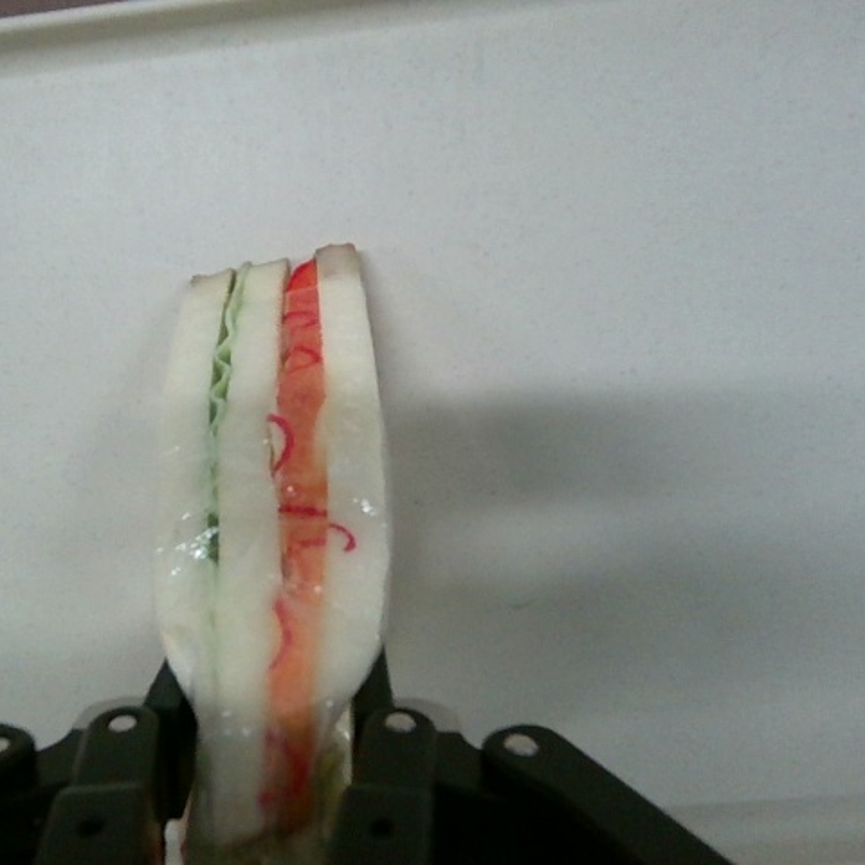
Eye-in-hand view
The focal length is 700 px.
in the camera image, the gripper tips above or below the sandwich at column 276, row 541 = below
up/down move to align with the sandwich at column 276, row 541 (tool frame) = up 38 millimetres
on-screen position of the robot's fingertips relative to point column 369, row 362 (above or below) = below
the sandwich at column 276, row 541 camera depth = 134 millimetres
